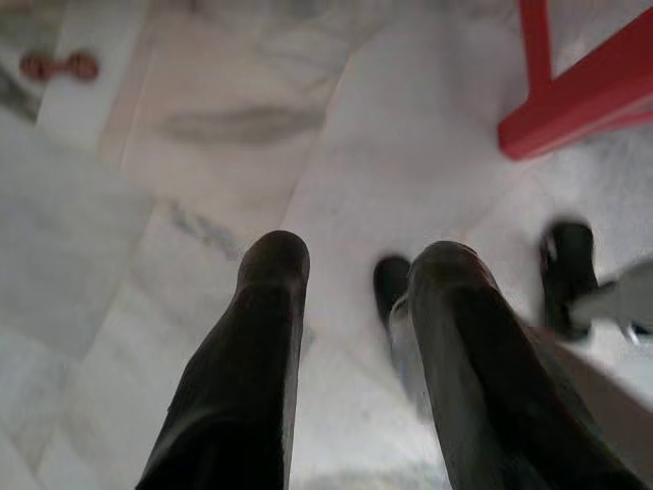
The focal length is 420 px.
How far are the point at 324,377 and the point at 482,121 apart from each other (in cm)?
45.1

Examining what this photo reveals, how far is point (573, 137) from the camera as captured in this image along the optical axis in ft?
1.640

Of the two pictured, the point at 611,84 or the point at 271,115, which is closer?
the point at 611,84

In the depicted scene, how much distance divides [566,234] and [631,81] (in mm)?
267

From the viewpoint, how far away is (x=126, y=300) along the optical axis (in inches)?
26.11

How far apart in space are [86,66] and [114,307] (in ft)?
1.223

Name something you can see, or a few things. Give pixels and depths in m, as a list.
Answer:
- stool leg (571, 96): 0.442 m

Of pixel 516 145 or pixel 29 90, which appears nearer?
pixel 516 145

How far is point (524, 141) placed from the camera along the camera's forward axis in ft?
1.817

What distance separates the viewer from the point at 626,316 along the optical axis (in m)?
0.429

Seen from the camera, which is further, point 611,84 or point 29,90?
point 29,90

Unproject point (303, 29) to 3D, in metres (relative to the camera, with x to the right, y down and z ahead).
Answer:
(-0.035, -0.318, 0.620)

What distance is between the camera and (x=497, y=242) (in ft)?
2.034

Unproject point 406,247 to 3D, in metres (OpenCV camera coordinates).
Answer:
(0.119, 0.008, 0.628)

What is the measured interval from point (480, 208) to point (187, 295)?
1.540 ft

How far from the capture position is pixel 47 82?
64.8 cm

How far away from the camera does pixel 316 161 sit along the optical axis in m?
0.631

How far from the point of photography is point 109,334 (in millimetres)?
669
